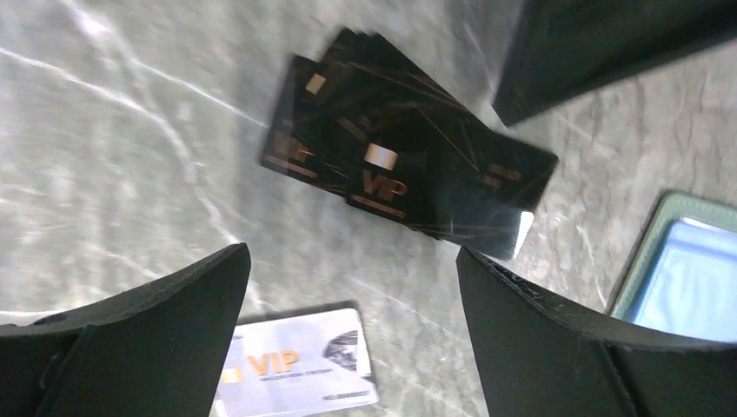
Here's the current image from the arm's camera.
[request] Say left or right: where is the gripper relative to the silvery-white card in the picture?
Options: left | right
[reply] right
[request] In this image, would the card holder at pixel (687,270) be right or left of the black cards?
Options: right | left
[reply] right
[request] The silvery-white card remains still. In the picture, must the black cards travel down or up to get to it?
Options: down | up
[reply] down
